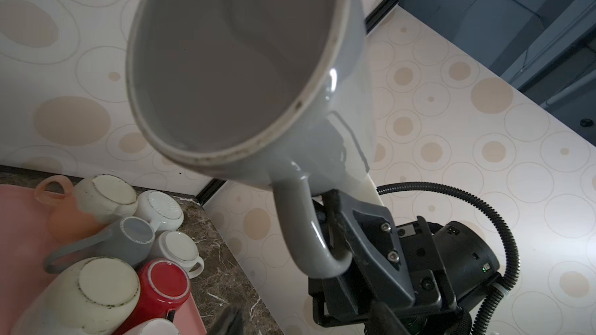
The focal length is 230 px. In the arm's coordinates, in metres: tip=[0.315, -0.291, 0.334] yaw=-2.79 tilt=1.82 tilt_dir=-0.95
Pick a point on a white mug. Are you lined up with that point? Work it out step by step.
White mug: at (87, 302)
Where the gripper would land if lowered straight down: (303, 317)
Gap right in the image ≈ -0.103 m
Gap up in the image ≈ 0.146 m
Image right, in the arm's axes = (cos(yaw), sin(yaw)) = (cos(-2.79), sin(-2.79)) = (-0.939, -0.344)
Image up, in the arm's axes = (-sin(yaw), cos(yaw)) = (0.344, -0.939)
Move = gap right * image right + gap up * image up = -0.103 * (-0.939, -0.344) + 0.146 * (0.344, -0.939) = (0.147, -0.102) m
Target = tip + move = (0.315, -0.291) + (0.147, -0.102) = (0.462, -0.393) m
Length of the move = sqrt(0.147^2 + (-0.102)^2) = 0.179 m
Lined up (within 0.02 m)? 0.179 >= 0.02, so no
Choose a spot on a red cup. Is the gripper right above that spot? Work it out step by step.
Red cup: at (165, 287)
Where the gripper would land if lowered straight down: (303, 317)
Gap right in the image ≈ -0.061 m
Gap up in the image ≈ 0.241 m
Image right, in the arm's axes = (cos(yaw), sin(yaw)) = (cos(-2.79), sin(-2.79)) = (-0.939, -0.344)
Image up, in the arm's axes = (-sin(yaw), cos(yaw)) = (0.344, -0.939)
Move = gap right * image right + gap up * image up = -0.061 * (-0.939, -0.344) + 0.241 * (0.344, -0.939) = (0.140, -0.205) m
Target = tip + move = (0.315, -0.291) + (0.140, -0.205) = (0.455, -0.496) m
Length of the move = sqrt(0.140^2 + (-0.205)^2) = 0.248 m
Lined up (within 0.02 m)? 0.248 >= 0.02, so no
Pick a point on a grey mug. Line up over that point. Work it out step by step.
Grey mug: at (125, 241)
Where the gripper would land if lowered straight down: (303, 317)
Gap right in the image ≈ -0.146 m
Gap up in the image ≈ 0.235 m
Image right, in the arm's axes = (cos(yaw), sin(yaw)) = (cos(-2.79), sin(-2.79)) = (-0.939, -0.344)
Image up, in the arm's axes = (-sin(yaw), cos(yaw)) = (0.344, -0.939)
Move = gap right * image right + gap up * image up = -0.146 * (-0.939, -0.344) + 0.235 * (0.344, -0.939) = (0.218, -0.170) m
Target = tip + move = (0.315, -0.291) + (0.218, -0.170) = (0.533, -0.461) m
Length of the move = sqrt(0.218^2 + (-0.170)^2) = 0.276 m
Already lined up (within 0.02 m)? 0.276 >= 0.02, so no
